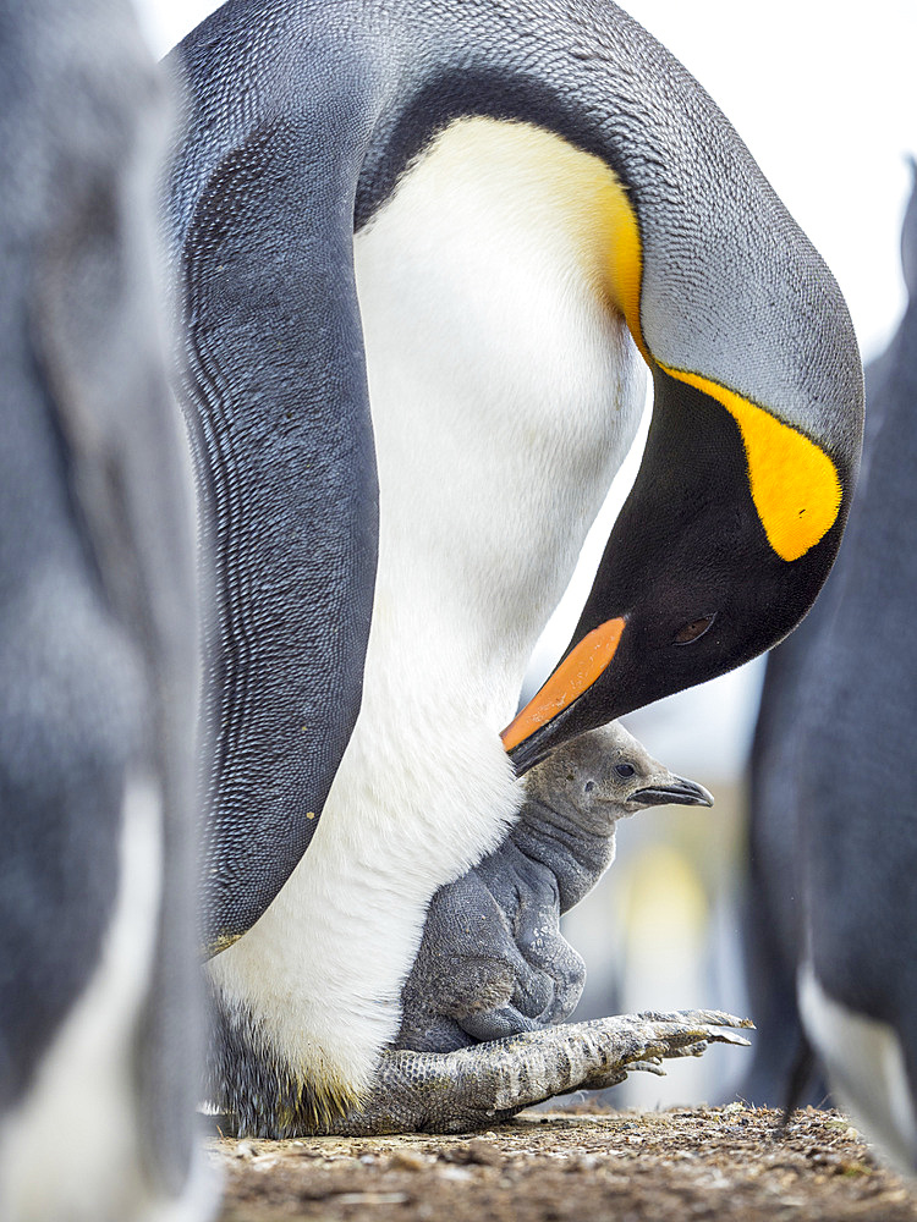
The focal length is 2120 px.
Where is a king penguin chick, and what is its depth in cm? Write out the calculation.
Position in the image: (530, 896)
Endpoints: (427, 1050), (635, 739)
Size in pixels = √((635 - 427)² + (1050 - 739)²) = 374 px
Real size ≈ 14.5 cm
Distance from the camera = focal length × real size / size in pixels = 2120 × 14.5 / 374 = 82.2 cm
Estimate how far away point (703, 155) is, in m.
0.819
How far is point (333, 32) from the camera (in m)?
0.752
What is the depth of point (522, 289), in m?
0.814
